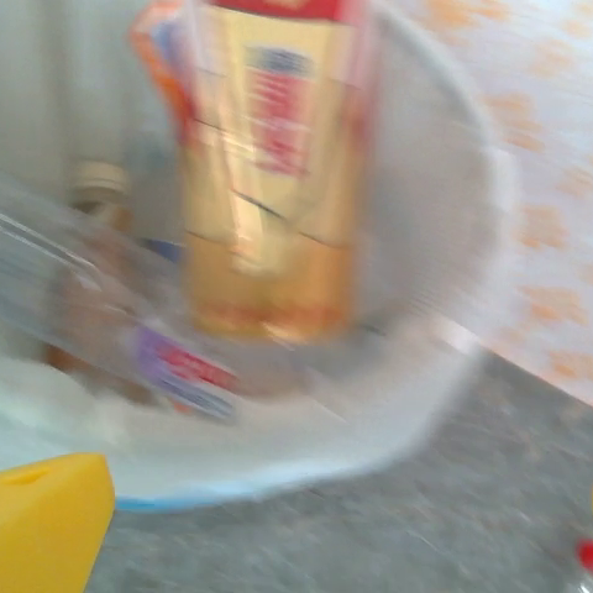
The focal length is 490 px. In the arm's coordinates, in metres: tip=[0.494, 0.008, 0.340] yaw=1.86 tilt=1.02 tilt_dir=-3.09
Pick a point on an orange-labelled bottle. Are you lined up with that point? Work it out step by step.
Orange-labelled bottle: pixel (273, 185)
Going straight down, the gripper lands at: (200, 552)
Gap right in the picture ~ -0.017 m (measured in the arm's xy plane; from this camera angle, the point appears right of the landing spot)
Gap up in the picture ~ 0.090 m
Picture right, in the arm's axes = (cos(yaw), sin(yaw)) = (cos(1.86), sin(1.86)) = (-0.285, 0.958)
Picture up, in the arm's axes = (-sin(yaw), cos(yaw)) = (-0.958, -0.285)
Move = gap right * picture right + gap up * picture up = -0.017 * (-0.285, 0.958) + 0.090 * (-0.958, -0.285) = (-0.081, -0.042) m
New position = tip + move = (0.494, 0.008) + (-0.081, -0.042) = (0.413, -0.034) m
Distance to move = sqrt((-0.081)**2 + (-0.042)**2) = 0.091 m
Lined up (within 0.02 m)? 0.091 >= 0.02, so no
